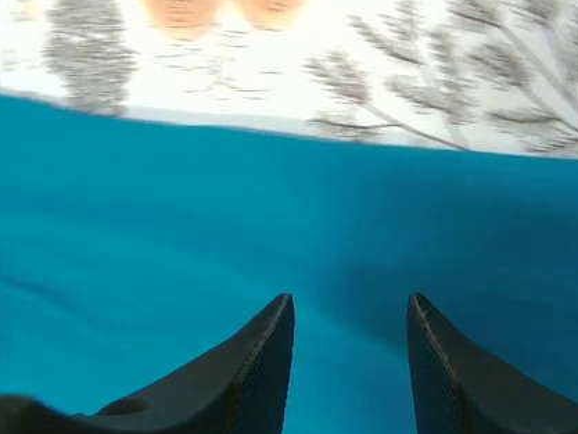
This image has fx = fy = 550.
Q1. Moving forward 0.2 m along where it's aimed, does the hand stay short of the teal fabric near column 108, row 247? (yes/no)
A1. no

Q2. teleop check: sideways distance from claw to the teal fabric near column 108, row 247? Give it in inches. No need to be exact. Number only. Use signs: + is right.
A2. -4

